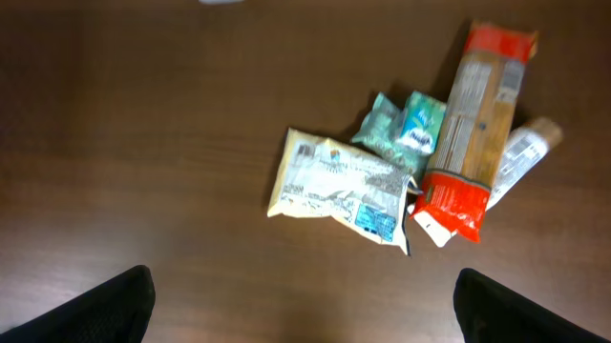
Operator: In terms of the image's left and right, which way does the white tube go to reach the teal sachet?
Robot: left
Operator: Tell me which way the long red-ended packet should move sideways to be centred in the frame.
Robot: left
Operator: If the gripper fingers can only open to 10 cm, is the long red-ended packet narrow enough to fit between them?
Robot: yes
